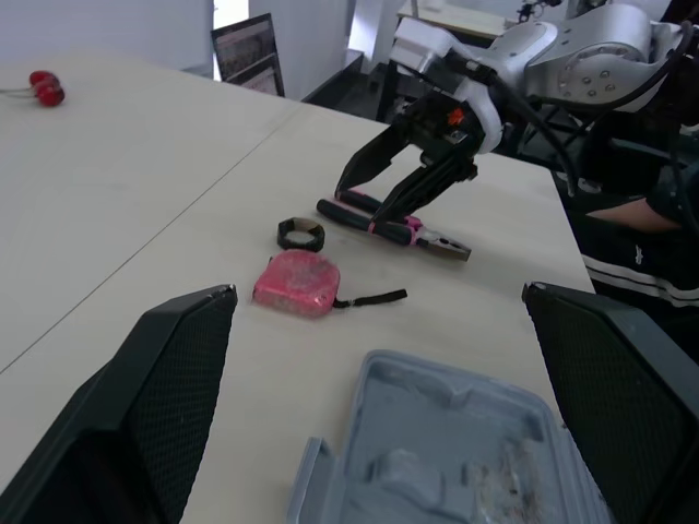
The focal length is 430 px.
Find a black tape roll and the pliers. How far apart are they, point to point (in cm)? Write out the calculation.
Black tape roll: pixel (292, 224), depth ≈ 40.1 cm
Pliers: pixel (409, 231), depth ≈ 41.7 cm
Offset in the image plane ≈ 11.2 cm
Depth offset = 41.7 - 40.1 = 1.6 cm
Total distance = sqrt(offset in the image plane^2 + depth offset^2) = sqrt(11.2^2 + 1.6^2) = 11.3 cm
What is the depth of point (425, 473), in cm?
22.9
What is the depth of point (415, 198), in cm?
34.7
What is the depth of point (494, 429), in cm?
26.0
